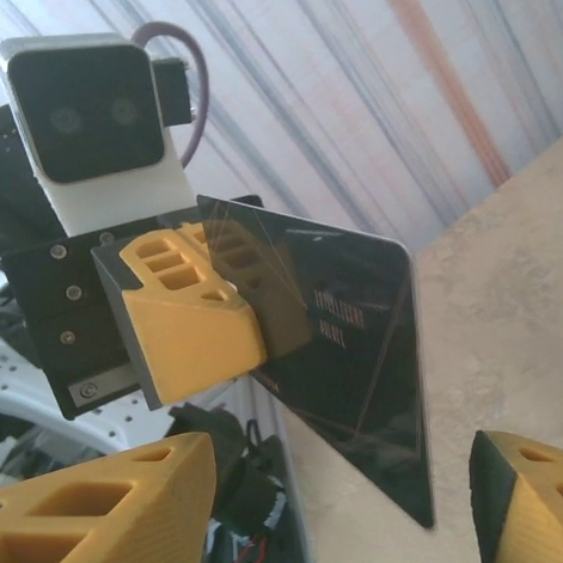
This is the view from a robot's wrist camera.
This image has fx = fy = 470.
Prompt: In the wrist camera's image, what's the vertical gap between the black card and the gripper's pointing direction (millimeters)? Leave out the unit. Use signs: + is down.
Response: -32

Prompt: left/right distance from the fingertips to the black card
(in millimeters) Leave out the unit. Use signs: + is right.
Response: -3

